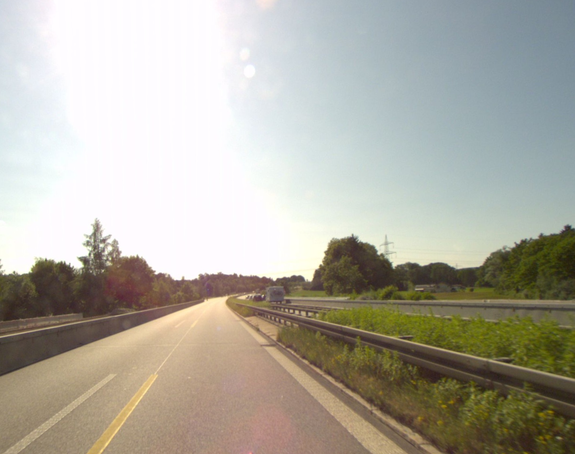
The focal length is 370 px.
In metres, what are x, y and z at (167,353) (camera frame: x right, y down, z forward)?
(-3.56, 3.63, 9.89)

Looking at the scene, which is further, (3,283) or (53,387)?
(3,283)

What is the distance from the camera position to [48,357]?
27.7 ft

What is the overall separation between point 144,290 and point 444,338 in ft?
164

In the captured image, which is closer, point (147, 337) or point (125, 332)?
point (147, 337)

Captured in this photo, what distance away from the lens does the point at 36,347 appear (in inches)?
313

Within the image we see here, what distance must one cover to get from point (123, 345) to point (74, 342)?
1800 millimetres

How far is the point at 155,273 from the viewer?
168 feet

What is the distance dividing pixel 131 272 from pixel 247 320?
84.9 feet

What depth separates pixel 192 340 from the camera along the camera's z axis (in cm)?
1315

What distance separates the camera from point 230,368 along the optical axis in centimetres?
800

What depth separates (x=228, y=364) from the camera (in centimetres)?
837

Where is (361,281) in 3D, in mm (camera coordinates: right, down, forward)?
(11492, 9189, 64163)

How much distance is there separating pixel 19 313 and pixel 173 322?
38560 millimetres

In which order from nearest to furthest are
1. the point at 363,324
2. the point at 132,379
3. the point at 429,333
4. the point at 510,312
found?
the point at 429,333 < the point at 132,379 < the point at 363,324 < the point at 510,312

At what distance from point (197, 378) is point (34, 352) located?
4.62 meters

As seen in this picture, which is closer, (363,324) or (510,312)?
(363,324)

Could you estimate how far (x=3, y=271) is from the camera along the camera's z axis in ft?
138

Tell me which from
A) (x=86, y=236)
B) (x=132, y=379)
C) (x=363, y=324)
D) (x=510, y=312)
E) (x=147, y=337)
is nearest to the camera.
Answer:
(x=132, y=379)

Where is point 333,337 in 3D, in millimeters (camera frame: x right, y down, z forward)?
(953, 2447, 8240)

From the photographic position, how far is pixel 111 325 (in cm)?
1459

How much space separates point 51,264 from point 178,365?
211ft

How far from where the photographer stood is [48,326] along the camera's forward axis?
18.9 m
